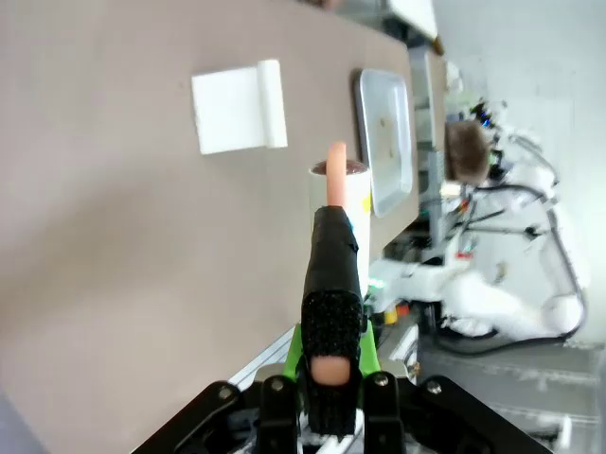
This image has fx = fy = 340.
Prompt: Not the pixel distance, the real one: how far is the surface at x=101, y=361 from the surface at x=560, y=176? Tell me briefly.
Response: It comes to 408.5 cm.

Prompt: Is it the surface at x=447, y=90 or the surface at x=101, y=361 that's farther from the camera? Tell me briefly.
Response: I think the surface at x=447, y=90.

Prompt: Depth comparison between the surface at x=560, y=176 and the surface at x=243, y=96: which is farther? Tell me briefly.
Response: Farther: the surface at x=560, y=176

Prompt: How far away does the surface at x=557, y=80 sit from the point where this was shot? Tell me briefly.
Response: 265.9 cm from the camera.

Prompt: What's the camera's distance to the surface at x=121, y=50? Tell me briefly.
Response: I'd say 29.6 cm.

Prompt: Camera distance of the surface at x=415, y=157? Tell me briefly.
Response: I'd estimate 106.6 cm.

